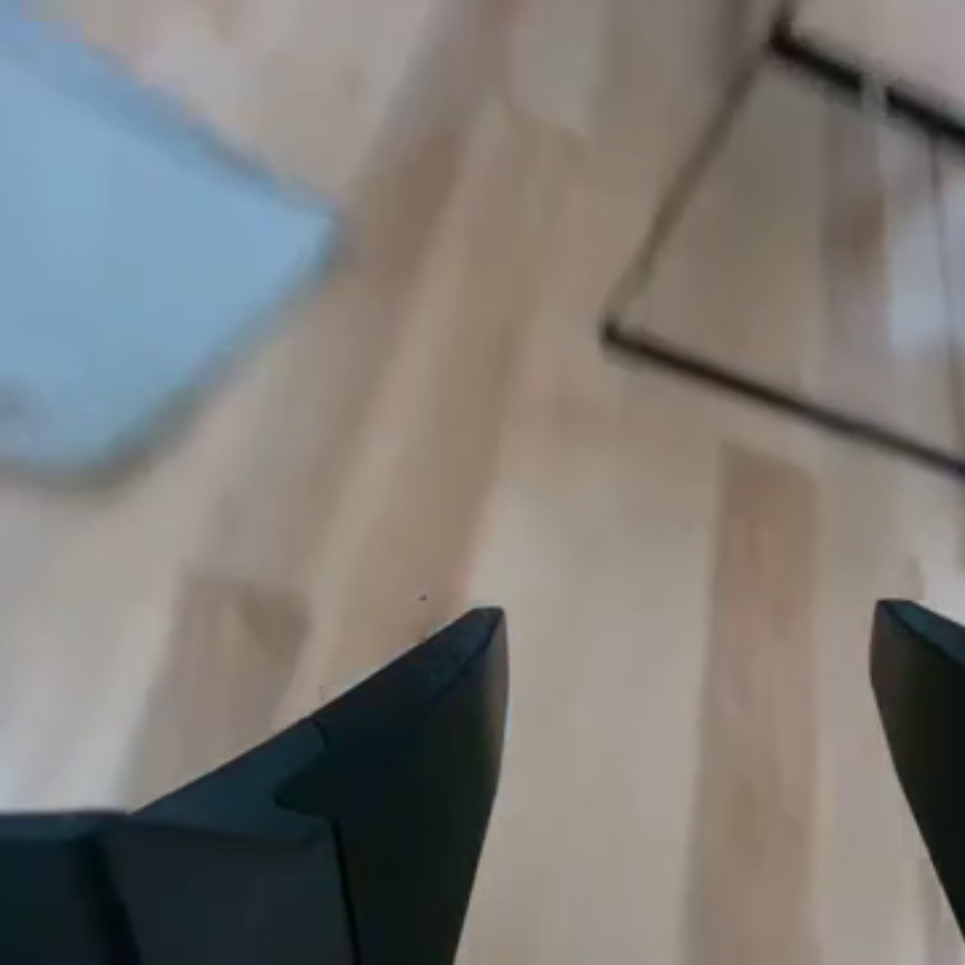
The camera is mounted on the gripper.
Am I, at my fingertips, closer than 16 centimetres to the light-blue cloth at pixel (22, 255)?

No

